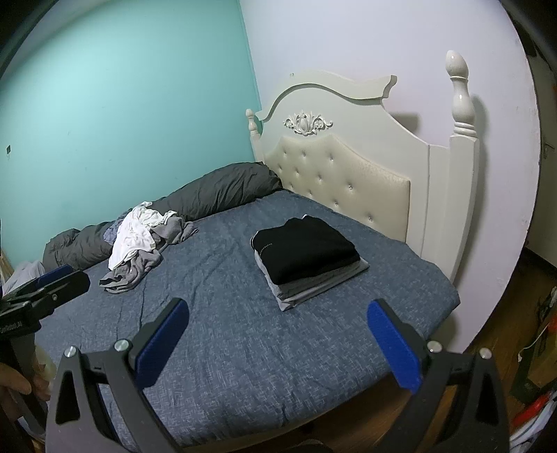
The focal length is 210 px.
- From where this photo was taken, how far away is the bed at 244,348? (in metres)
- around 0.442 m
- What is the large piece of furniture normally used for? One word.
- Sleeping
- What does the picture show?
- A bedroom seen from a gripper camera, with a grey-covered bed, a cream tufted headboard, folded fabric on the bed and bedding bunched along its far side.
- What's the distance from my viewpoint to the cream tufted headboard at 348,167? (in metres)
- around 0.717 m
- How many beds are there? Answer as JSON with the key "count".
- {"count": 1}
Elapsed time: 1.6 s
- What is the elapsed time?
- 1.6 seconds
